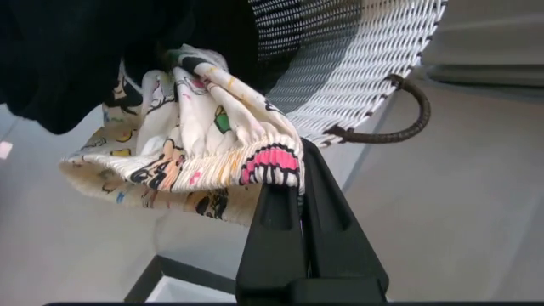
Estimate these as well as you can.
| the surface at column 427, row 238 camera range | 864 mm. |
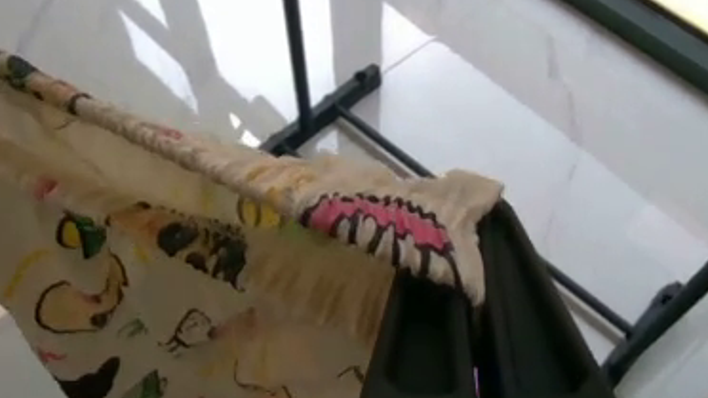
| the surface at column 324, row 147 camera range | 1151 mm. |
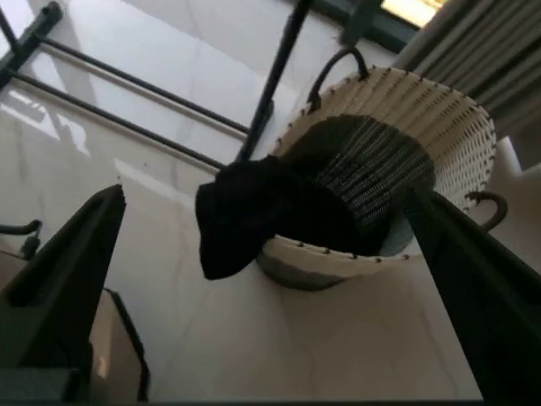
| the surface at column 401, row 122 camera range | 858 mm. |
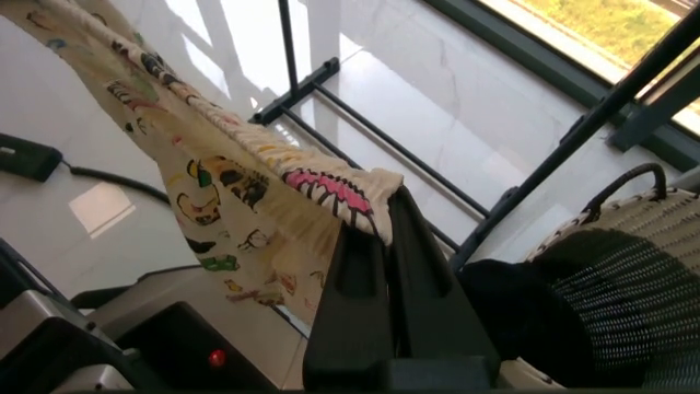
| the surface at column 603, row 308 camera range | 789 mm. |
